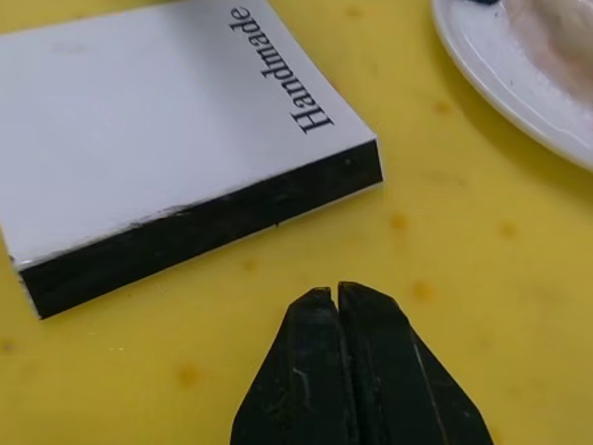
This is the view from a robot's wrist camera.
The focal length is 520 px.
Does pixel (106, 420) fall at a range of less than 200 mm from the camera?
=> yes
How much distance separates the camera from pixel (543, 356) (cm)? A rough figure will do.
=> ~11 cm
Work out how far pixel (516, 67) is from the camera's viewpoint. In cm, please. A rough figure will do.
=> ~15 cm
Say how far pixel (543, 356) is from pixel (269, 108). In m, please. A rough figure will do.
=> ~0.09 m
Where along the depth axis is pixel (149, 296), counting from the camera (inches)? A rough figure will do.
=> ~4 in
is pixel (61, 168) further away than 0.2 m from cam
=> no
